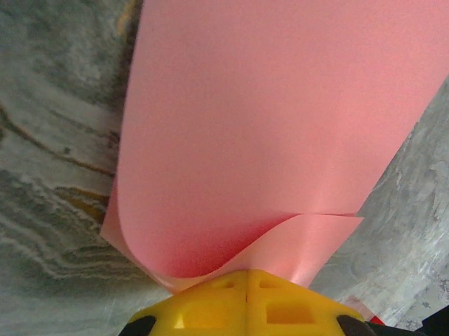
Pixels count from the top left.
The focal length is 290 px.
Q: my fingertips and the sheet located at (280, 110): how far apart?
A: 5.8 centimeters
